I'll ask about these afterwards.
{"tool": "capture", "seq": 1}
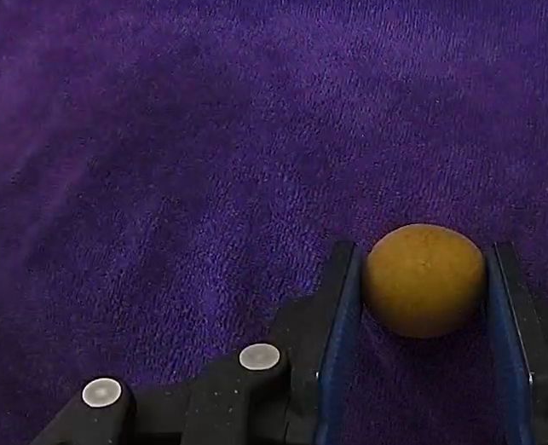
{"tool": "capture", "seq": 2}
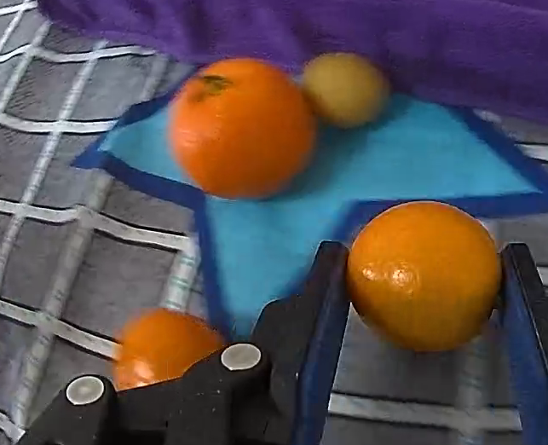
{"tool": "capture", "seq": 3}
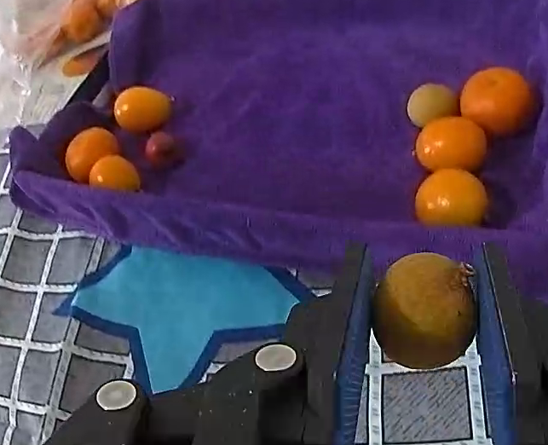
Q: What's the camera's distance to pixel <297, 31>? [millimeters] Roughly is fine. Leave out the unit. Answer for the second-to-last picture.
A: 160
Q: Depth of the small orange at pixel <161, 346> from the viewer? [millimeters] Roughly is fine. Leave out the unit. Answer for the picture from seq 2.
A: 124
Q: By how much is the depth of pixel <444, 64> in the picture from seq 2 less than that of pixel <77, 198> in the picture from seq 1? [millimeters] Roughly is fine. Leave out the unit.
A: 31
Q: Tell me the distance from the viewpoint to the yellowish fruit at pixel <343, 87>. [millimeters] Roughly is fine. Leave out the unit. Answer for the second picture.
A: 150
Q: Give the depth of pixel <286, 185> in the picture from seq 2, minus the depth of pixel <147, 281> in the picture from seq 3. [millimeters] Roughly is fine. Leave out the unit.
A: -131
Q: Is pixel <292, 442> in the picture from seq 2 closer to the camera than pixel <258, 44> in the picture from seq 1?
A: yep
